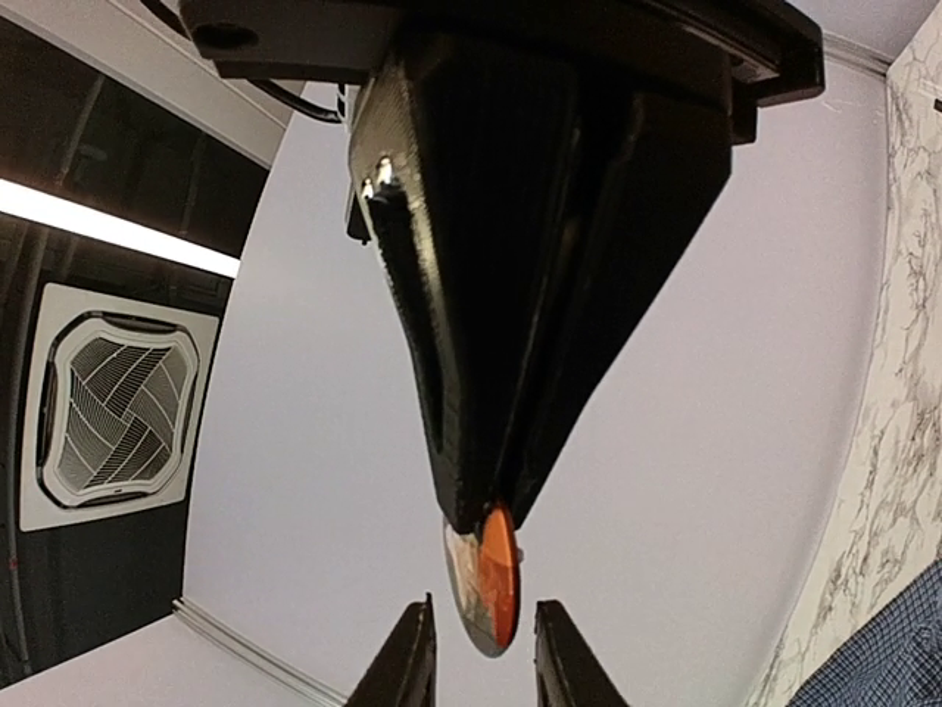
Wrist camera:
Operator: How far do I shift left or right to line up with the garment seen at (861, 676) in inches?
Robot: right: 13.1 in
Operator: What advance is still needed to bring the fingertips level with the garment seen at (861, 676) in inches?
Robot: 3.3 in
